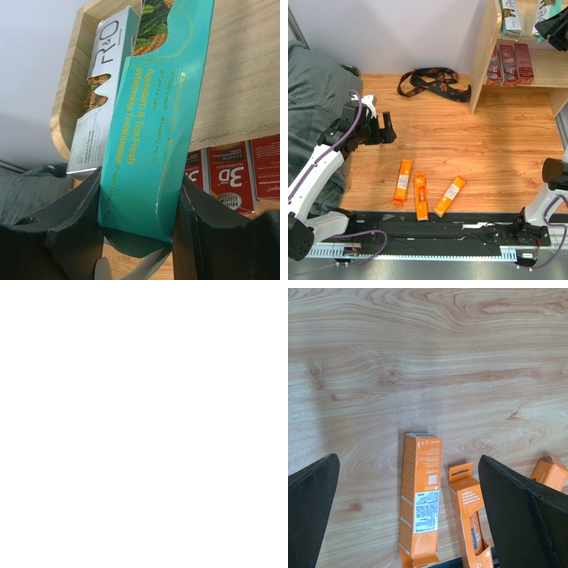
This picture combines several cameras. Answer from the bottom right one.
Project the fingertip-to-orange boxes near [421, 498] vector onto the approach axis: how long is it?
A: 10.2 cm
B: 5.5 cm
B
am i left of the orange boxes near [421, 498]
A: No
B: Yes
B
